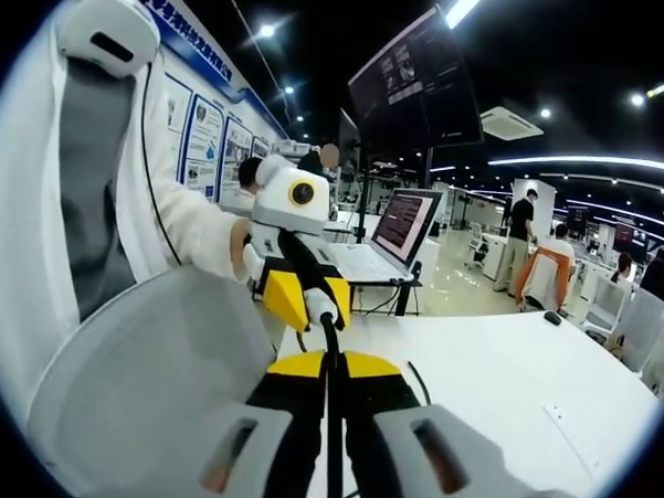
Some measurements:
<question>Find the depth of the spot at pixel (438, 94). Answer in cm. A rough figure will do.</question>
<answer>42</answer>
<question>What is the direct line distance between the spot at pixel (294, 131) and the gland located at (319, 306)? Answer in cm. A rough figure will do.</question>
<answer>515</answer>
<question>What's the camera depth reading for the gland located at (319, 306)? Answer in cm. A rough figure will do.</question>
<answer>15</answer>
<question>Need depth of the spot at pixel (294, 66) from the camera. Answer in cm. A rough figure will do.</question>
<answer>238</answer>
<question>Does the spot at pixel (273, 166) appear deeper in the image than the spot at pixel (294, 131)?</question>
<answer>No.</answer>
